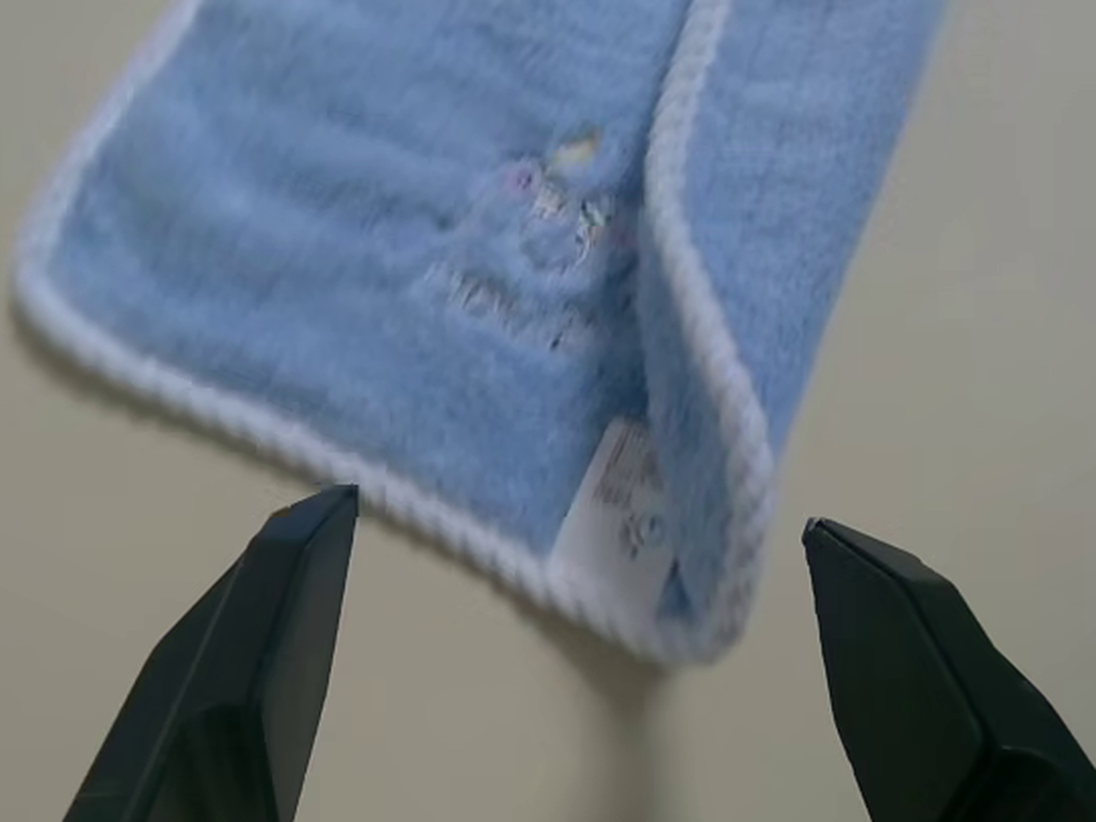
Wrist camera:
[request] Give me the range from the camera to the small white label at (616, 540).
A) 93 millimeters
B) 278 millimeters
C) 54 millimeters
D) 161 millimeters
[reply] D
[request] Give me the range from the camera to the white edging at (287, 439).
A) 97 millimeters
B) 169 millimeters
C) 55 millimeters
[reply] B
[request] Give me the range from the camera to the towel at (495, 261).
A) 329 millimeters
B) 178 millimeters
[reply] B
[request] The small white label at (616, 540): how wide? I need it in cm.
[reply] 2.0 centimeters
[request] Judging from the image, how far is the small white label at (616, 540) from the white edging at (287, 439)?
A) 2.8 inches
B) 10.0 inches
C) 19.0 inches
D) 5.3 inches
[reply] A
